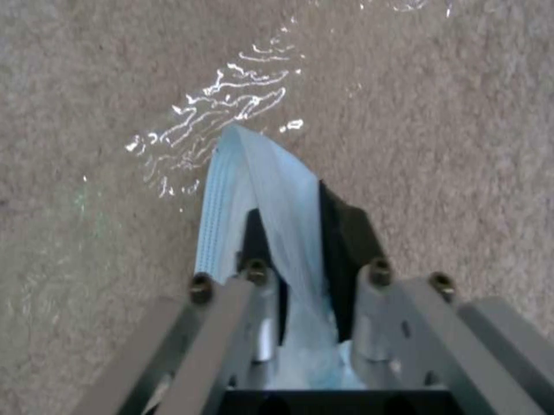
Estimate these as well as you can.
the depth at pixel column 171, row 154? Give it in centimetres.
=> About 13.7 cm.
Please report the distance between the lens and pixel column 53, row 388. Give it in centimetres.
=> Looks like 14.6 cm.
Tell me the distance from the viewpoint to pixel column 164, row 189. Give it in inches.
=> Its depth is about 5.5 in.
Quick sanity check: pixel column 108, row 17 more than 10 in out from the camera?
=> Nope.
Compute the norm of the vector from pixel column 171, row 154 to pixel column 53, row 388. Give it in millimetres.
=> About 112 mm, straight-line.
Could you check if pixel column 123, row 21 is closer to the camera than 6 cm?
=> Nope.
